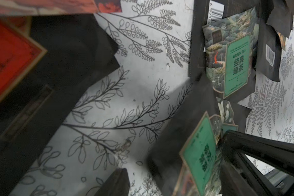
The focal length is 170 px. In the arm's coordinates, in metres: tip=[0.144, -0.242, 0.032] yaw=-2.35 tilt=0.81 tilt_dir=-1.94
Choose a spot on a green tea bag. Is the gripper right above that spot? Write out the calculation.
Green tea bag: at (198, 161)
Going straight down, the gripper lands at: (148, 157)
Offset right in the image ~ 0.032 m
Offset up in the image ~ -0.010 m
Image right, in the arm's axes = (cos(yaw), sin(yaw)) = (cos(-2.35), sin(-2.35)) = (-0.703, -0.711)
Image up, in the arm's axes = (-sin(yaw), cos(yaw)) = (0.711, -0.703)
Move = offset right * image right + offset up * image up = 0.032 * (-0.703, -0.711) + (-0.010) * (0.711, -0.703) = (-0.030, -0.016) m
Target = tip + move = (0.144, -0.242) + (-0.030, -0.016) = (0.114, -0.258) m
Distance to move = sqrt((-0.030)**2 + (-0.016)**2) = 0.034 m
Lined up (within 0.02 m)? 0.034 >= 0.02, so no
